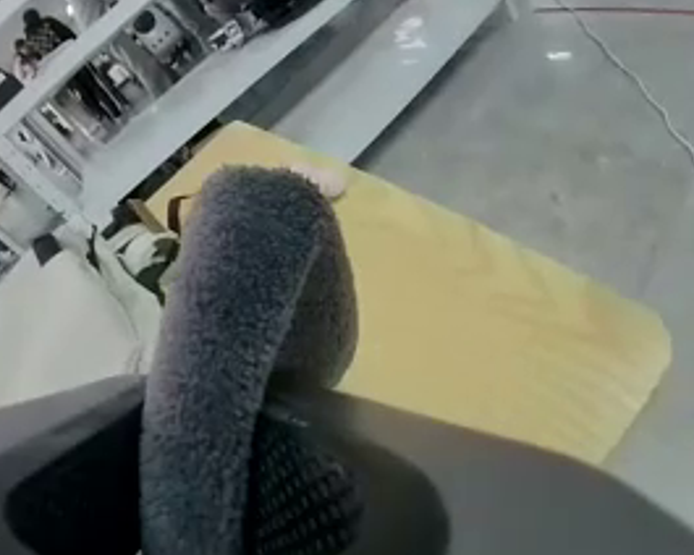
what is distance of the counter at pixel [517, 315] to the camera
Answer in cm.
21.6 centimetres.

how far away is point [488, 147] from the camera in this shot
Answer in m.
1.328 metres.

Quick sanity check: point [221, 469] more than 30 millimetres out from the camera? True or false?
True.

